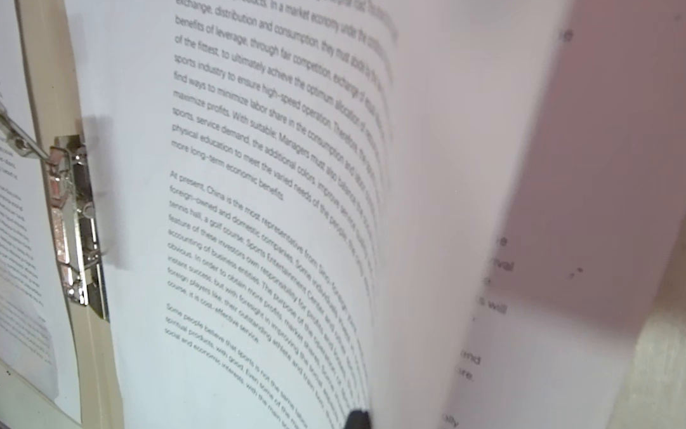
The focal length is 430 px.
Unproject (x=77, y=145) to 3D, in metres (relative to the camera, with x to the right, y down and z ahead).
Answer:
(-0.130, -0.033, 0.218)

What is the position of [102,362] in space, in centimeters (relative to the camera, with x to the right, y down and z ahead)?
(-14.3, 8.1, 27.0)

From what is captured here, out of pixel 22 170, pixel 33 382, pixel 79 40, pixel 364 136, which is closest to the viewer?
pixel 364 136

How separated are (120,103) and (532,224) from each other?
0.573ft

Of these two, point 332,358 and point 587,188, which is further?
point 332,358

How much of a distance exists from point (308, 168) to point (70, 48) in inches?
5.36

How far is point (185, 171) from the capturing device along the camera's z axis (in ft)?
0.59

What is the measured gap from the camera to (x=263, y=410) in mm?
200

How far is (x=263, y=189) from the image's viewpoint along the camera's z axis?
0.16 meters

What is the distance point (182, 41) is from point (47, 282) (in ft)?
0.65

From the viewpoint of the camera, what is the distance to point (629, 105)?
0.308ft

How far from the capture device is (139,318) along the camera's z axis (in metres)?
0.23

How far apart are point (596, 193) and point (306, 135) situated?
8.9 centimetres

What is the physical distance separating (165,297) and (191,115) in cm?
8.9

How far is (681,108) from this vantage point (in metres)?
0.09

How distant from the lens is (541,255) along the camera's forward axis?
115 millimetres

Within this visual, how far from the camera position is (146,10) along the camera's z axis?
0.546ft

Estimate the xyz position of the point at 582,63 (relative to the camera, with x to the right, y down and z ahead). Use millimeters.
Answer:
(57, -34, 95)

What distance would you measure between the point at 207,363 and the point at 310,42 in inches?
5.92

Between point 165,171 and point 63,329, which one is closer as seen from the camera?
point 165,171

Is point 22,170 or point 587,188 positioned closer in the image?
point 587,188

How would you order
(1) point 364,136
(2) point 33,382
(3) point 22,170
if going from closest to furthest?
(1) point 364,136 → (3) point 22,170 → (2) point 33,382

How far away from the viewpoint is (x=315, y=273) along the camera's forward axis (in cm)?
16.0
